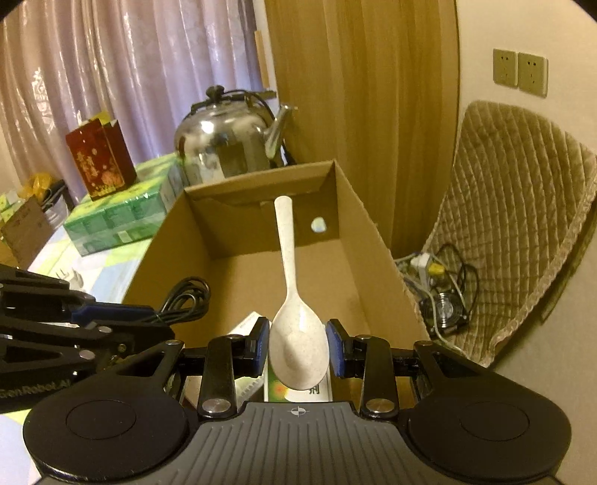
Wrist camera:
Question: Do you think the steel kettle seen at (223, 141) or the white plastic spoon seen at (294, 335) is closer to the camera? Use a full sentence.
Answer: Measured from the camera, the closer of the steel kettle seen at (223, 141) and the white plastic spoon seen at (294, 335) is the white plastic spoon.

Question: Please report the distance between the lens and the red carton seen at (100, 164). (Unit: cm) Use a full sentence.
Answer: In this image, the depth of the red carton seen at (100, 164) is roughly 44.4 cm.

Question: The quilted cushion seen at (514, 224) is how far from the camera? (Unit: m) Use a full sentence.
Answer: The quilted cushion seen at (514, 224) is at a depth of 0.444 m.

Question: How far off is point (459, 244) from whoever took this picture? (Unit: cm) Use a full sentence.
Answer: The camera sees point (459, 244) at a depth of 65.5 cm.

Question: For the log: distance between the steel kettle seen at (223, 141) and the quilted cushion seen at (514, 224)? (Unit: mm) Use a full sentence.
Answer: A string stretched from the steel kettle seen at (223, 141) to the quilted cushion seen at (514, 224) would measure 610 mm.

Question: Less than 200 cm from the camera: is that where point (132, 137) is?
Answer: Yes

